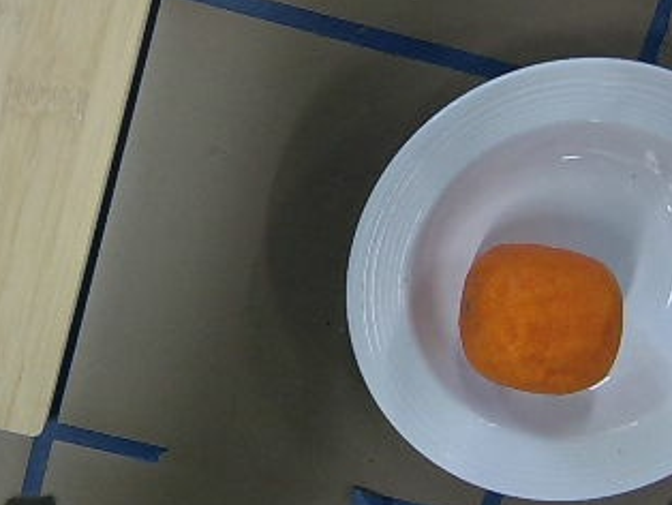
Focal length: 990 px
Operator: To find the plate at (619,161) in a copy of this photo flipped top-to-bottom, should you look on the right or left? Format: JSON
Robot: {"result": "right"}
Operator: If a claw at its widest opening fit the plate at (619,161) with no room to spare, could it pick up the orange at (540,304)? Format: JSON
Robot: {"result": "yes"}
